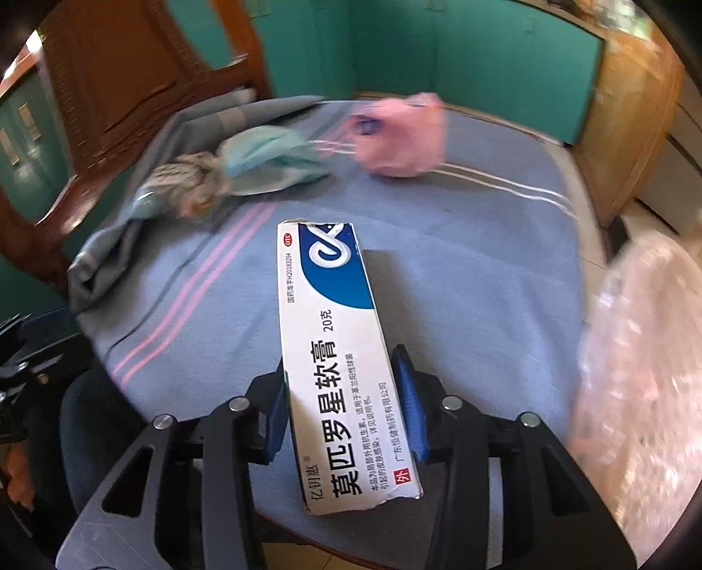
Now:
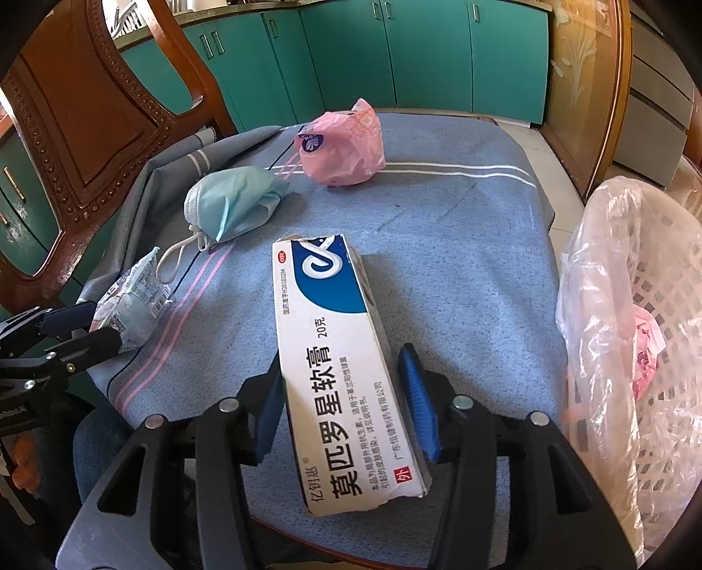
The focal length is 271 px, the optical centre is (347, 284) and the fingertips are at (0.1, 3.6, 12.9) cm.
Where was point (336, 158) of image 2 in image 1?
[391, 148]
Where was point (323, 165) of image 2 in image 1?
[376, 152]
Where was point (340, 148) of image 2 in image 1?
[398, 138]
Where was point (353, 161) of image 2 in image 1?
[408, 154]
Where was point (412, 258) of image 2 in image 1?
[458, 270]
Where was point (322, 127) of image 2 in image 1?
[385, 113]
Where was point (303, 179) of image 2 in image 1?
[345, 160]
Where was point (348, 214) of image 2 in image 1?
[395, 208]
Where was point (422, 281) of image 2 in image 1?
[465, 296]
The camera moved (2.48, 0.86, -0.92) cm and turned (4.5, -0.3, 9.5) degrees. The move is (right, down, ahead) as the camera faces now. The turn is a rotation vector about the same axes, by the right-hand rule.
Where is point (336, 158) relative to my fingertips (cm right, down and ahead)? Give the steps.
In image 1: (391, 148)
Lens distortion: too large to triangulate
Estimated depth ≈ 18.7 cm
Right of the camera ≈ -0.9 cm
Down from the camera ≈ -9.5 cm
From the fingertips = (right, down, depth) - fingertips = (-0.9, -9.5, 18.7) - (0.1, 3.6, 12.9) = (-1.0, -13.1, 5.8) cm
Between the fingers? no
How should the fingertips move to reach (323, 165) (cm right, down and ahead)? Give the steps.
In image 1: (376, 152)
Lens distortion: too large to triangulate
Estimated depth ≈ 18.9 cm
Right of the camera ≈ -1.9 cm
Down from the camera ≈ -9.0 cm
From the fingertips = (right, down, depth) - fingertips = (-1.9, -9.0, 18.9) - (0.1, 3.6, 12.9) = (-2.0, -12.6, 6.0) cm
Between the fingers? no
